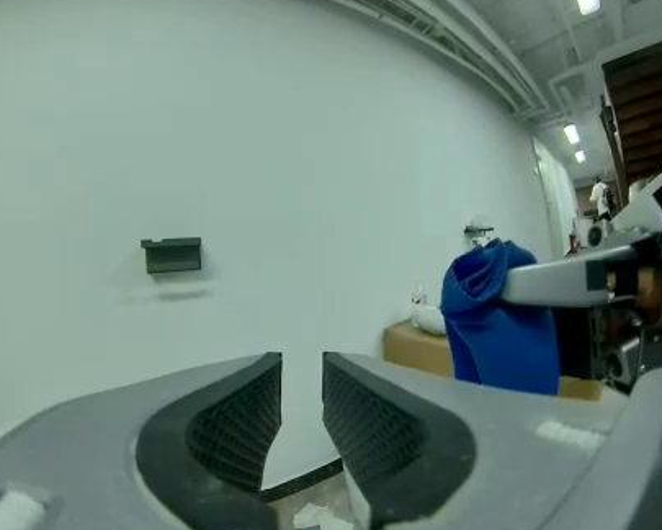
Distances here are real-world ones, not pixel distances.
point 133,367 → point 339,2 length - 2000 mm
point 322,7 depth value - 1002 mm
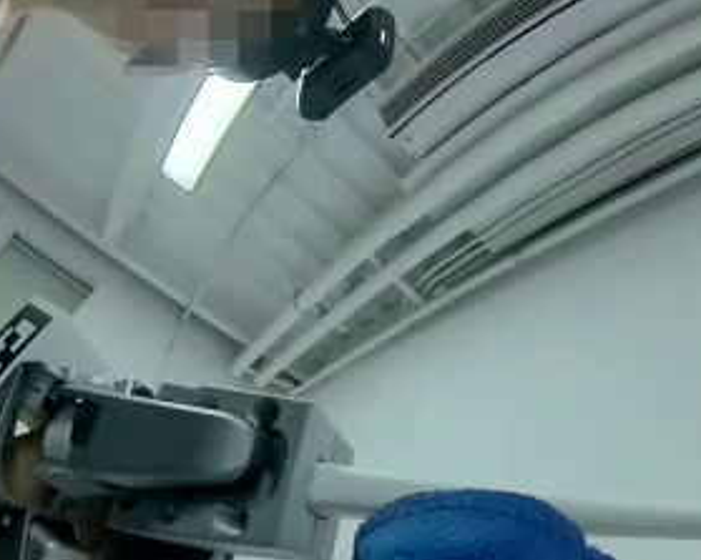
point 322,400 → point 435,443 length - 1202 mm
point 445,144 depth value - 1498 mm
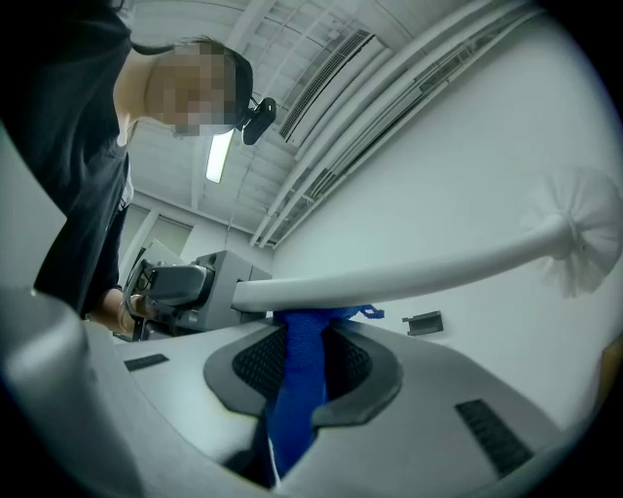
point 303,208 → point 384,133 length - 1535 mm
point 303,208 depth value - 2327 mm
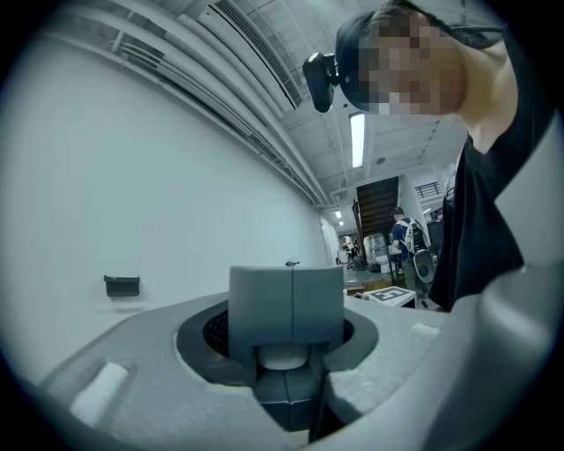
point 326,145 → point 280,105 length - 1186 mm
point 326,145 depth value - 2034 mm
